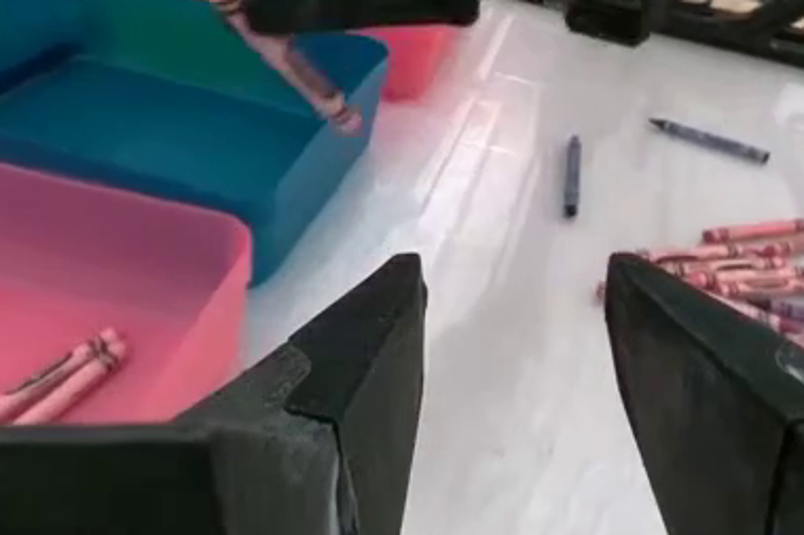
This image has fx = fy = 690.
how much to nudge the hand left or right for the red crayon at pixel column 788, row 227
In inches, please. Format: JSON Count right as positive. -> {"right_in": 7.9}
Is the red crayon at pixel column 788, row 227 still farther away than 7 in along the line the tool tip is pointing? Format: JSON -> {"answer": true}
